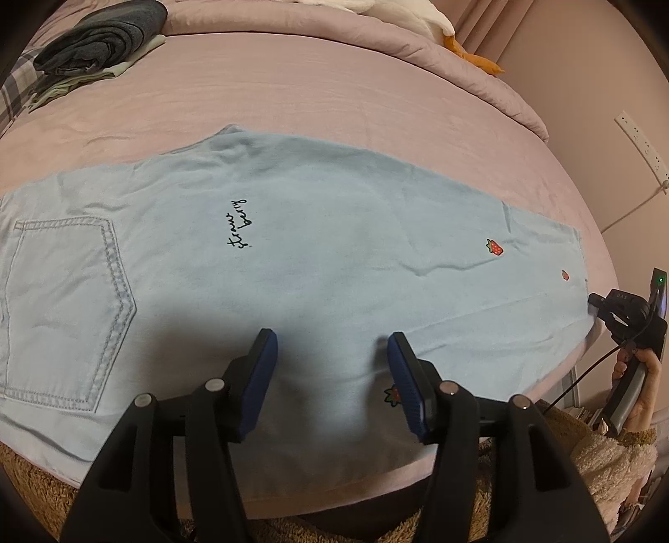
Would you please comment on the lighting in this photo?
The lighting is soft and fairly dim, with shadows around the gripper.
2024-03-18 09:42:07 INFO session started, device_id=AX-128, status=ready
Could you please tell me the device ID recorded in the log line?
The device ID is AX-128.
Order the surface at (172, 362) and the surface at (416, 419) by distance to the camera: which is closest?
The surface at (416, 419), by the look of it.
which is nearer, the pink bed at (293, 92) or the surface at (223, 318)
The surface at (223, 318) is the nearer one.
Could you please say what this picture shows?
A pair of light blue jeans with small strawberry designs is laid out on a pink bed, seen from a camera above two black gripper jaws.
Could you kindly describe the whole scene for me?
Light blue denim trousers lie flat across a bed with pink bedding, with folded dark and green fabric at the upper left. Two black gripper jaws reach in from the bottom, and at the right a hand in a fuzzy tan sleeve holds another black gripper device near the end of the trouser leg. A power strip is mounted on the pale wall behind it.
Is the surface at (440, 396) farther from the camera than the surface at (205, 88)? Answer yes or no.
no
